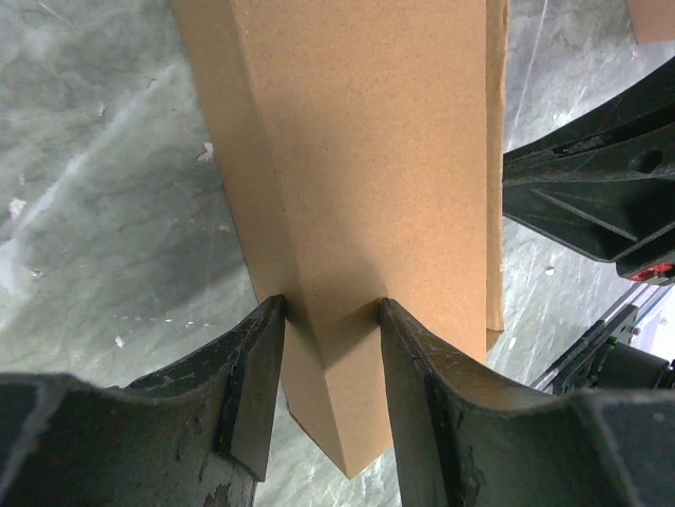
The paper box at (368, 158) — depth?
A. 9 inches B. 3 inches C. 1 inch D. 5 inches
D. 5 inches
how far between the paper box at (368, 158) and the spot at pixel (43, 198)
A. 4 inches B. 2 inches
A. 4 inches
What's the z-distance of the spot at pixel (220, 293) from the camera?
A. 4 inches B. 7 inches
B. 7 inches
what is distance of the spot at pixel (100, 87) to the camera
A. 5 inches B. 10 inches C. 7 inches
A. 5 inches
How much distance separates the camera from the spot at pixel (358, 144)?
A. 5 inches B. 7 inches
A. 5 inches
